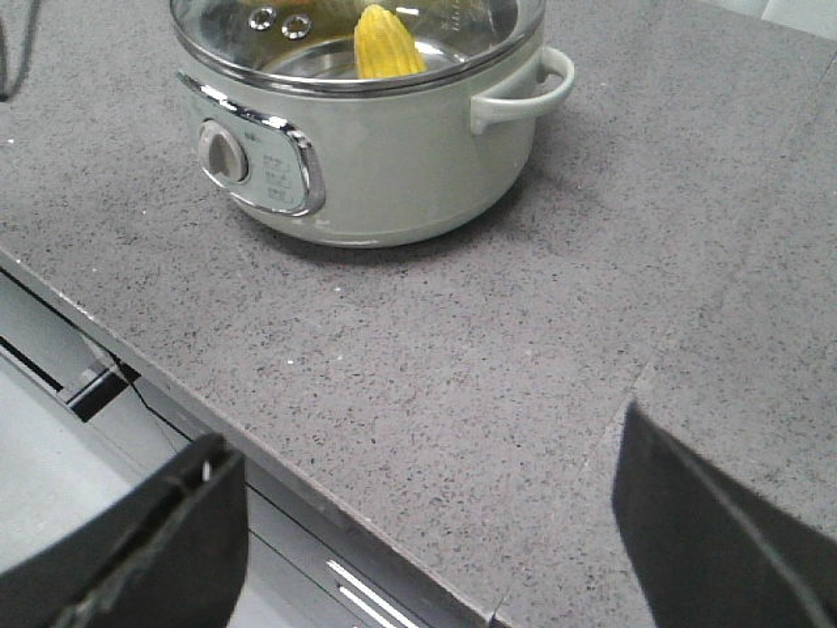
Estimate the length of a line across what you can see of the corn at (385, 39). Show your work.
True span ~ 4.3 cm
Endpoints: (354, 44), (411, 36)
Span in the image = sqrt((411 - 354)**2 + (44 - 36)**2) = 58 px
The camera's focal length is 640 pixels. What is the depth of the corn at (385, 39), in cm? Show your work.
Depth = focal length * true span / span in the image = 640 * 4.3 / 58 = 47.4 cm
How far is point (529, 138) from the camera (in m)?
0.436
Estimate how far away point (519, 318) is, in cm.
41.4
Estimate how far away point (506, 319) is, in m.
0.414
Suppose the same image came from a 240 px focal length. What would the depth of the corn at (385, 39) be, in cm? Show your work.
Depth = focal length * true span / span in the image = 240 * 4.3 / 58 = 17.8 cm
